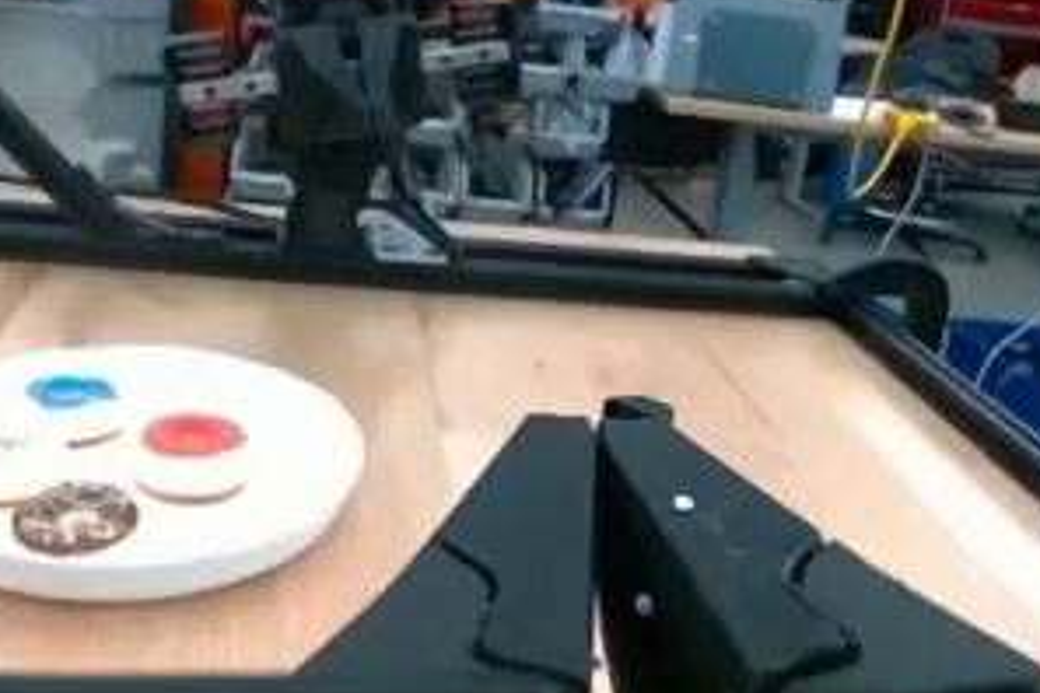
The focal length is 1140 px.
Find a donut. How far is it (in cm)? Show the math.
Pixel: (78, 519)
Edges: (12, 519), (138, 519)
Size in the image = 138 - 12 = 126 px
Actual size ≈ 4.4 cm
Depth = focal length · actual size / size in the image = 1140 · 4.4 / 126 = 39.8 cm
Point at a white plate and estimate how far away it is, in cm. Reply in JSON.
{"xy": [204, 544], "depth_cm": 41.0}
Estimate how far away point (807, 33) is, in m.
2.268
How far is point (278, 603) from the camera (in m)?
0.403
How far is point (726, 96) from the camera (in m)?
2.310
